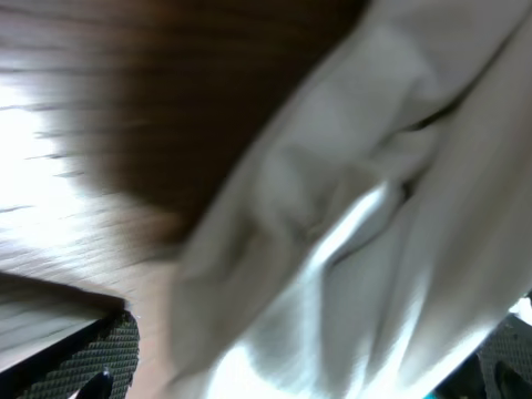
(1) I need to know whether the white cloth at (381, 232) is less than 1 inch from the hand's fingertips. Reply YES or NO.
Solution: NO
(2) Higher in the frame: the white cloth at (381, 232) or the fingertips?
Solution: the white cloth at (381, 232)
